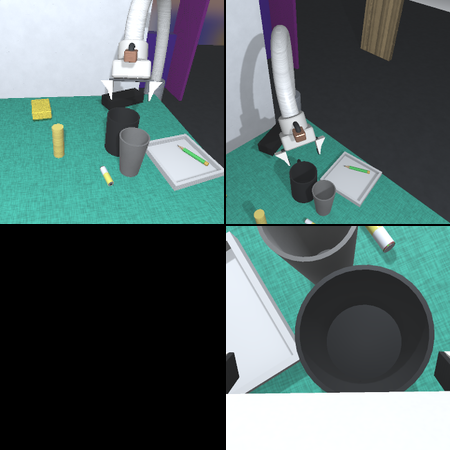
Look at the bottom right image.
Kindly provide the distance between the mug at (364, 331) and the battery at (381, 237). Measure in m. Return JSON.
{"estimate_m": 0.097}

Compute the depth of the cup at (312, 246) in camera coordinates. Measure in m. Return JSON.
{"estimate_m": 0.227}

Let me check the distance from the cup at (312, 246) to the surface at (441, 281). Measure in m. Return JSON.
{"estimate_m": 0.138}

